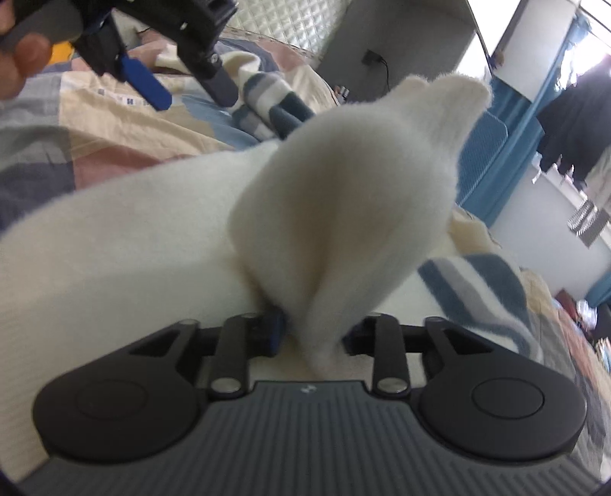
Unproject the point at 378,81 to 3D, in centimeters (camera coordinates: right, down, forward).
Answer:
(37.8, -86.0, 136.6)

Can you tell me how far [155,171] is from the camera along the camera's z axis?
0.223 m

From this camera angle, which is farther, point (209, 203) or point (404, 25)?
point (404, 25)

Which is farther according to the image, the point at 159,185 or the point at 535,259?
the point at 535,259

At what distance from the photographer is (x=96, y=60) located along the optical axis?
0.134 metres

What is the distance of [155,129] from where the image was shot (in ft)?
1.073

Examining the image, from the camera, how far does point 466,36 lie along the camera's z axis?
996 mm

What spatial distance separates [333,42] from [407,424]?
1.425 m

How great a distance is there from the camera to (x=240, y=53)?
0.484 m

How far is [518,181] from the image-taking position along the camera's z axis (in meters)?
1.649

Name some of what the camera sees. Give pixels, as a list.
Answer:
- sweater (344, 214)

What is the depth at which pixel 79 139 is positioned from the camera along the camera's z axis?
0.210 meters

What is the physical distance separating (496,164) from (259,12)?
1.798 m

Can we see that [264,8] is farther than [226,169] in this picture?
Yes

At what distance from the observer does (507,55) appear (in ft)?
4.473

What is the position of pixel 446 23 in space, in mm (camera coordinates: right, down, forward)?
(707, -1105, 1029)

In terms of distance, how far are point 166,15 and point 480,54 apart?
176.3 centimetres

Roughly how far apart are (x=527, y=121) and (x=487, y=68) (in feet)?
1.572
